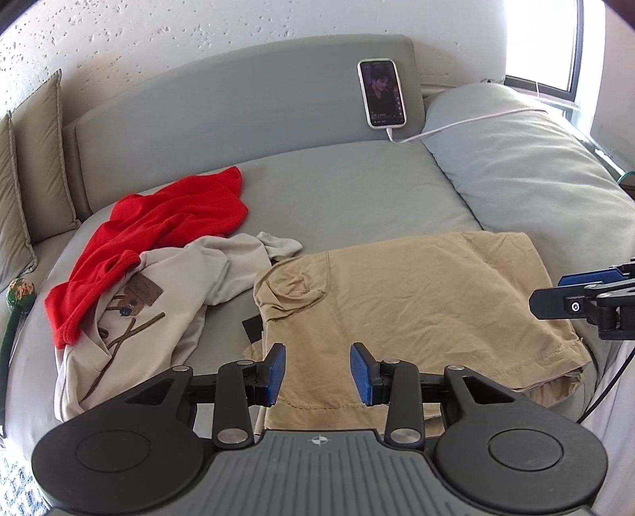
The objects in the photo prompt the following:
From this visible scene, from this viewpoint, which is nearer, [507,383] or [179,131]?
[507,383]

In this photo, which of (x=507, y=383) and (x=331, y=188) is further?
(x=331, y=188)

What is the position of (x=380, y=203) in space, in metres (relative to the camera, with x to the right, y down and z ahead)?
(0.088, -0.104, 0.420)

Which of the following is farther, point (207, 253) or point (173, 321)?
point (207, 253)

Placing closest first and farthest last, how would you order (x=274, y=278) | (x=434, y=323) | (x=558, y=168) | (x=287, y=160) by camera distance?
(x=434, y=323) < (x=274, y=278) < (x=558, y=168) < (x=287, y=160)

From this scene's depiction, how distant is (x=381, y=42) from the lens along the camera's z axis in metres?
0.500

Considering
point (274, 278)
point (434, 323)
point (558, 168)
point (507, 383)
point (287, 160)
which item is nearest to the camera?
point (507, 383)

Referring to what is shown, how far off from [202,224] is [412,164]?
380 mm

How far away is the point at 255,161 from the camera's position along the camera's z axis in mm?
570

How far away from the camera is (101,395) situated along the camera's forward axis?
0.199m

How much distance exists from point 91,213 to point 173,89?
418mm

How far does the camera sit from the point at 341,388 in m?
0.182

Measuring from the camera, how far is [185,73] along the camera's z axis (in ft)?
1.718

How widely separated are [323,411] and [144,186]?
2.376 feet

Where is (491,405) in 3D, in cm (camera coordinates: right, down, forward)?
(4.6, 3.6, 6.4)

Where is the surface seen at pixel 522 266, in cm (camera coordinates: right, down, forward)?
(19.2, -0.7, 23.1)

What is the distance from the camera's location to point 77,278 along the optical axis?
0.266 meters

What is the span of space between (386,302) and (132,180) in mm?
734

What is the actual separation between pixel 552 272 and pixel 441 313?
0.611ft

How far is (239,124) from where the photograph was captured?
1.911 feet

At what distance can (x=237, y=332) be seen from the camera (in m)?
0.279

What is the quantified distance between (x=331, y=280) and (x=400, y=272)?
58 millimetres

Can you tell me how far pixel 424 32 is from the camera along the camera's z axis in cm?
55.3
